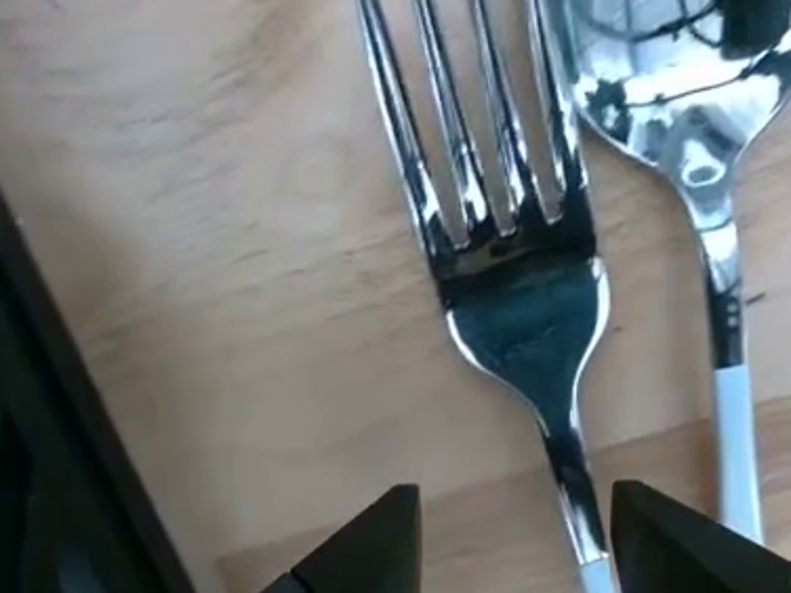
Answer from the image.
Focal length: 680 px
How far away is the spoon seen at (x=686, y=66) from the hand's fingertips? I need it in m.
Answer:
It measures 0.068 metres.
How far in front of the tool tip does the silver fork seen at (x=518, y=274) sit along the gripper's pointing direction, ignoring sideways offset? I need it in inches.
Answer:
The silver fork seen at (x=518, y=274) is 0.3 inches ahead.
